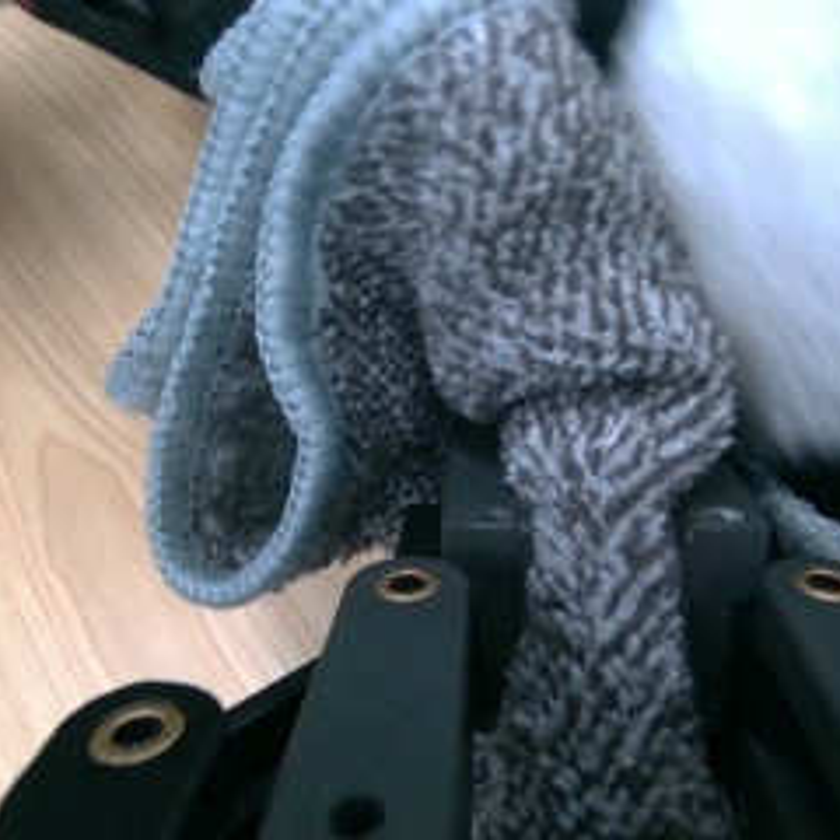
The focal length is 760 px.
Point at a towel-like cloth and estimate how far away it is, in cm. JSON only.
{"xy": [432, 271], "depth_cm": 8.2}
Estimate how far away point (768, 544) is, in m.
0.076
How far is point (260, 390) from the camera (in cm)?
10.2
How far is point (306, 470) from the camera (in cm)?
9.4
